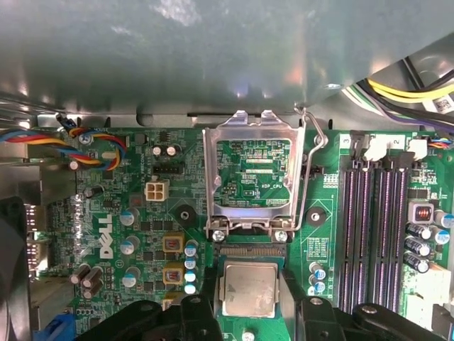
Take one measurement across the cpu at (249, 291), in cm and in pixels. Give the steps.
Actual span: about 3.2 cm
Edges: (249, 317), (251, 262)
Span in pixels = sqrt((251 - 249)^2 + (317 - 262)^2) = 55 px
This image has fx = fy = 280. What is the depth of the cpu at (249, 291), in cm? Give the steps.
Depth = focal length * actual span / span in pixels = 280 * 3.2 / 55 = 16.3 cm
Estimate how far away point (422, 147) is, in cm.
13.9
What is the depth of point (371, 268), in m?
0.16
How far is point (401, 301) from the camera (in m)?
0.16
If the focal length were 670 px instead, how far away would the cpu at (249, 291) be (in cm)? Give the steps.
Depth = focal length * actual span / span in pixels = 670 * 3.2 / 55 = 39.0 cm
